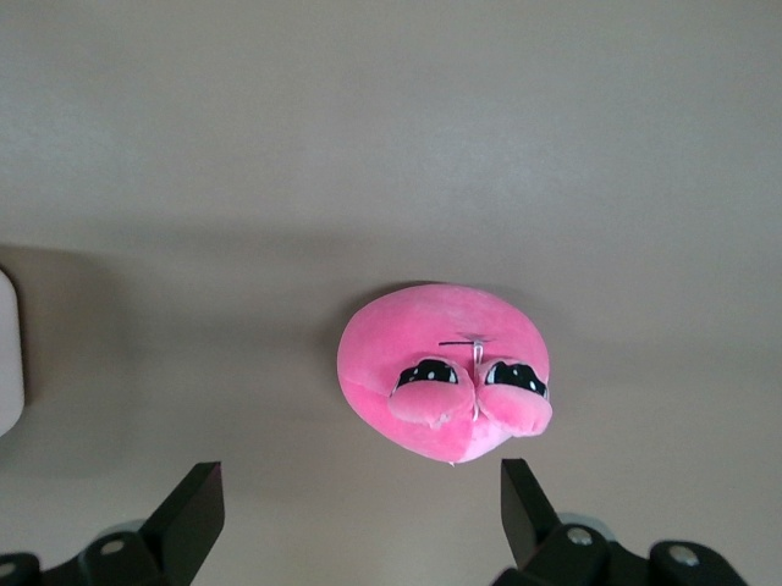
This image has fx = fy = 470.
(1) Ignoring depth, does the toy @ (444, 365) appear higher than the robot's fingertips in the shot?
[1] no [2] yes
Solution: [2] yes
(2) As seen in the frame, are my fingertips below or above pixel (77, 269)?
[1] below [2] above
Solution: [1] below
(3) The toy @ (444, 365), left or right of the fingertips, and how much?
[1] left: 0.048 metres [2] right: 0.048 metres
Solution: [2] right: 0.048 metres
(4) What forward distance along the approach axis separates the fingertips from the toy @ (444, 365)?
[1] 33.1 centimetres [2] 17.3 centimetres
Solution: [2] 17.3 centimetres
